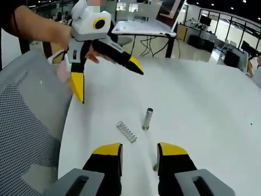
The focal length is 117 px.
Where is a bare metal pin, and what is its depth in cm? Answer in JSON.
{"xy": [148, 118], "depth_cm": 22.6}
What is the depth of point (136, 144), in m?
0.219
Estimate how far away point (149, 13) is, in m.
3.978
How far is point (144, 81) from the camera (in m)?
0.404
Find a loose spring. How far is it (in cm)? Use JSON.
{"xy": [126, 131], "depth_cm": 24.0}
